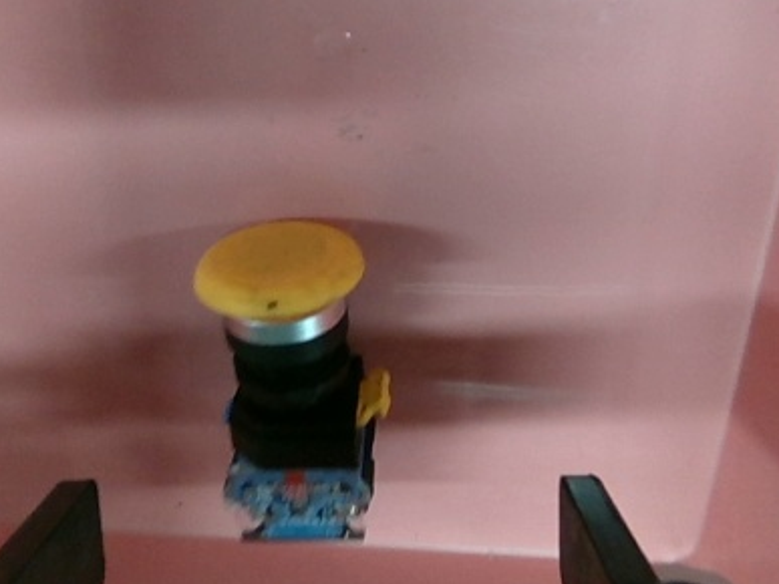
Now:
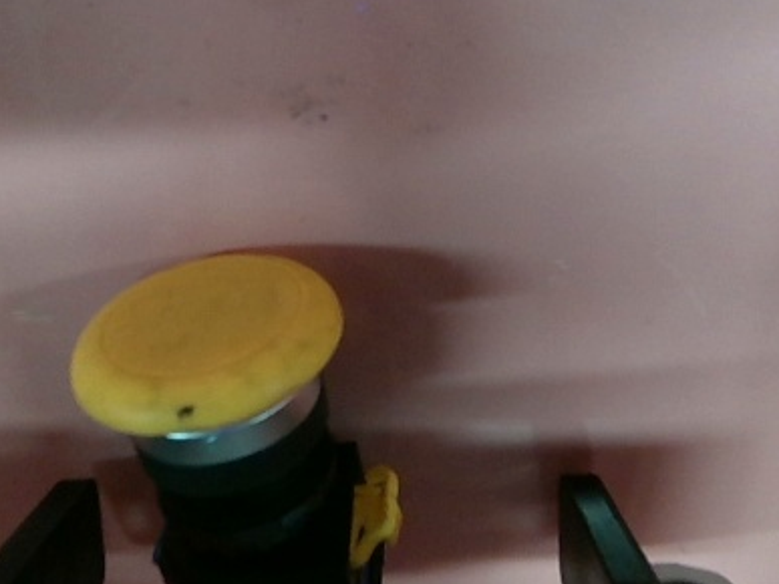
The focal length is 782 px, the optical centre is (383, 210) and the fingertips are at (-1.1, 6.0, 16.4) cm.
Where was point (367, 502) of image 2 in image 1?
[368, 389]
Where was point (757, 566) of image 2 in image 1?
[636, 448]
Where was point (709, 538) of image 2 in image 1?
[600, 425]
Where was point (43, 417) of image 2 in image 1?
[147, 326]
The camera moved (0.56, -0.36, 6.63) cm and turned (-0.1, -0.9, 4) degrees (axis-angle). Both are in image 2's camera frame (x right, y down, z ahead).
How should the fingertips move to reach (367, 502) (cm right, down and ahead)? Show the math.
In image 1: (368, 389)
Lens distortion: small
With the camera's turn undone = (368, 389) rotated by (0.1, 0.9, -4) degrees = (393, 388)
Parallax in y = 388 - 502 = -114 px
Pixels from centre = 388 - 210 = 178 px
Depth = (focal length * move down - pixels from centre * move ahead) / parallax = (782 * (-0.36) - 178 * 6.63) / (-114) = (-281.52 - 1180.14) / (-114) = -1461.66 / (-114) = 12.8 cm
Right of the camera = (x - centre x) * depth / focal length = (367 - 383) * 12.8 / 782 = -0.3 cm
Down from the camera = (y - centre y) * depth / focal length = (502 - 210) * 12.8 / 782 = 4.8 cm
From the fingertips = (right, down, depth) - fingertips = (-0.3, 4.8, 12.8) - (-1.1, 6.0, 16.4) = (0.8, -1.2, -3.6) cm
Between the fingers? maybe
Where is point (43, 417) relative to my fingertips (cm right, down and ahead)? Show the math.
In image 1: (147, 326)
Lens distortion: small
With the camera's turn undone = (147, 326) rotated by (0.1, 0.9, -4) degrees = (169, 340)
Parallax in x = 169 - 43 = 126 px
Pixels from centre = 169 - 383 = -214 px
Depth = (focal length * move right - pixels from centre * move ahead) / parallax = (782 * 0.56 - (-214) * 6.63) / 126 = (437.92 - (-1418.82)) / 126 = 1856.74 / 126 = 14.7 cm
Right of the camera = (x - centre x) * depth / focal length = (43 - 383) * 14.7 / 782 = -6.4 cm
Down from the camera = (y - centre y) * depth / focal length = (417 - 210) * 14.7 / 782 = 3.9 cm
From the fingertips = (right, down, depth) - fingertips = (-6.4, 3.9, 14.7) - (-1.1, 6.0, 16.4) = (-5.3, -2.1, -1.7) cm
Between the fingers? no
